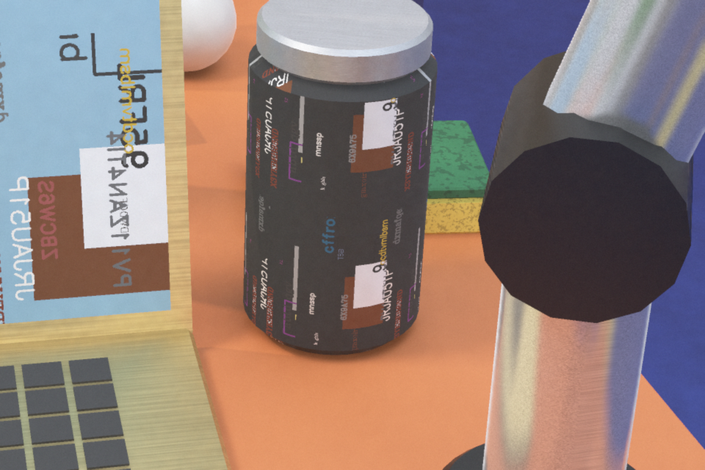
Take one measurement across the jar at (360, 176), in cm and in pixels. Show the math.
True size: about 7.6 cm
Edges: (246, 175), (428, 178)
Apparent size = sqrt((428 - 246)^2 + (178 - 175)^2) = 182 px
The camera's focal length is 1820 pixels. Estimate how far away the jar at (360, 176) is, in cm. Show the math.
Distance = focal length * true size / apparent size = 1820 * 7.6 / 182 = 76.0 cm
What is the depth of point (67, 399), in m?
0.72
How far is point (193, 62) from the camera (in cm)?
100.0
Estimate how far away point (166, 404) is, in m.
0.72
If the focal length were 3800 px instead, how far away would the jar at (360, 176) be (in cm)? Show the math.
Distance = focal length * true size / apparent size = 3800 * 7.6 / 182 = 158.7 cm
